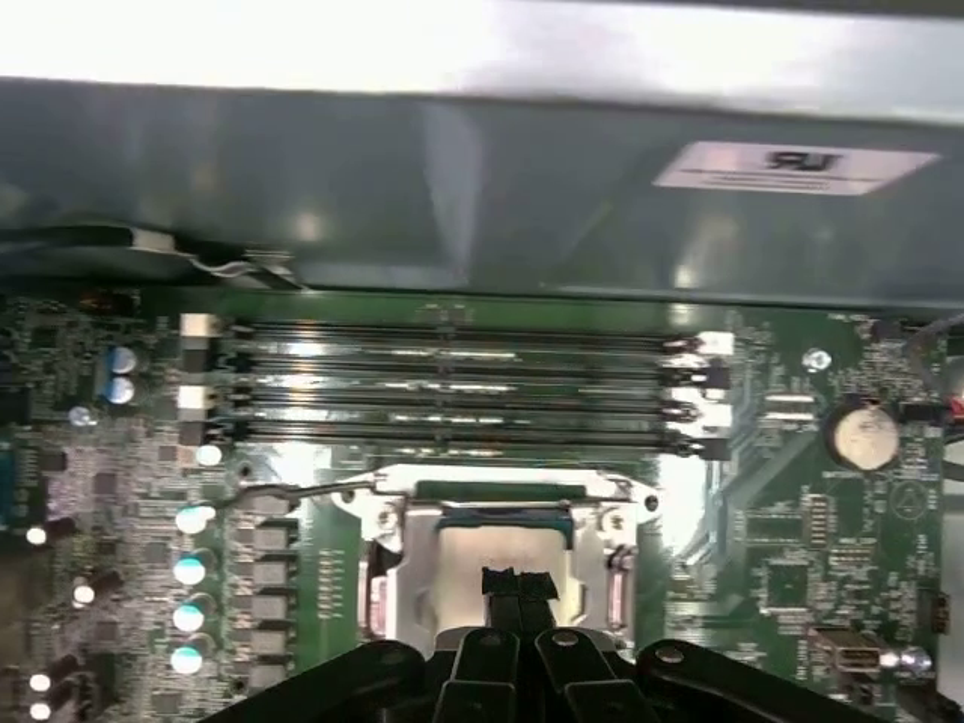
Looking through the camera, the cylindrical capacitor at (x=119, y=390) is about 6.9 inches away.
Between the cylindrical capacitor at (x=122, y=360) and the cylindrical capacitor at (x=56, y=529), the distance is 2.2 inches.
